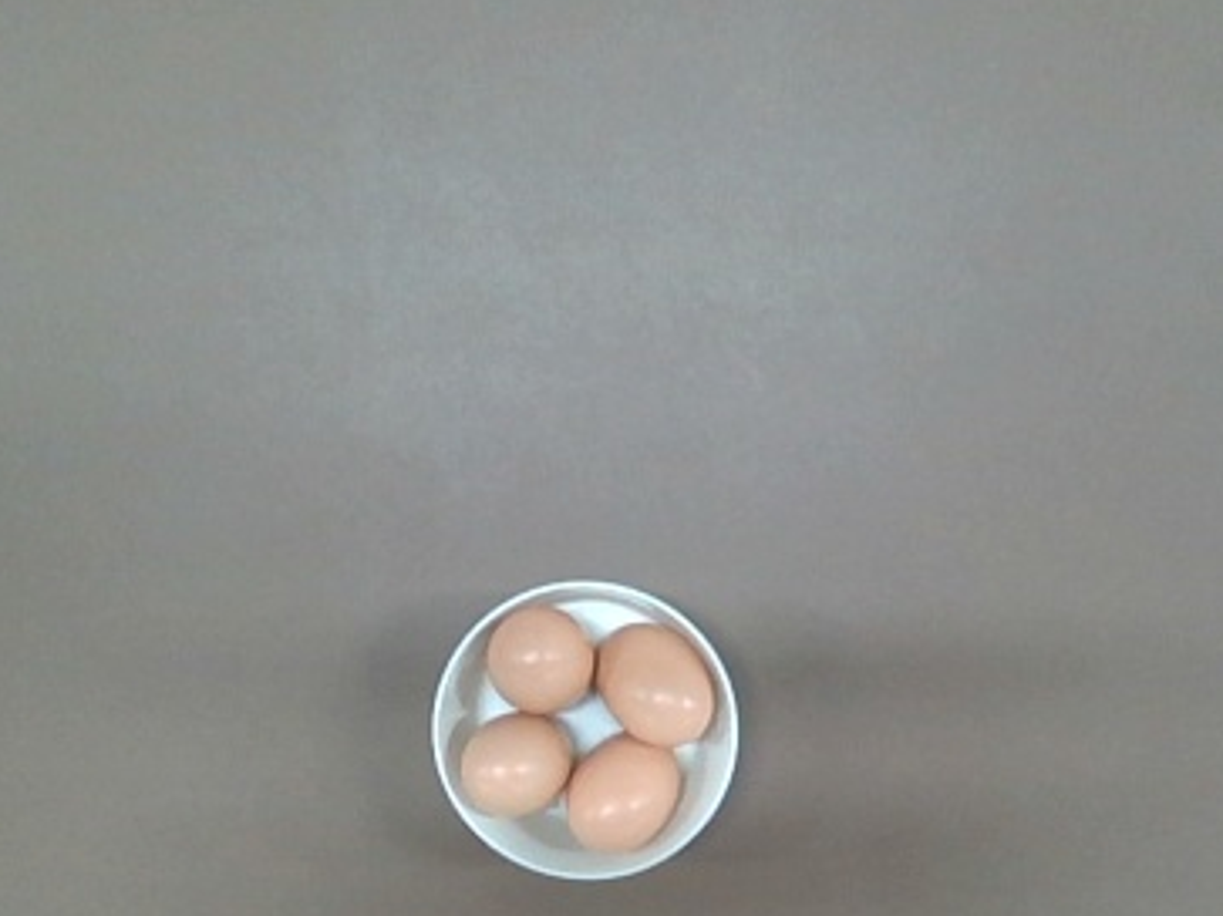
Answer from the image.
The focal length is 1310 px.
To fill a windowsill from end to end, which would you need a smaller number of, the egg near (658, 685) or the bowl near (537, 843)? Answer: the bowl
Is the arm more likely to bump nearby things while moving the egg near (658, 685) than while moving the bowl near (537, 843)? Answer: no
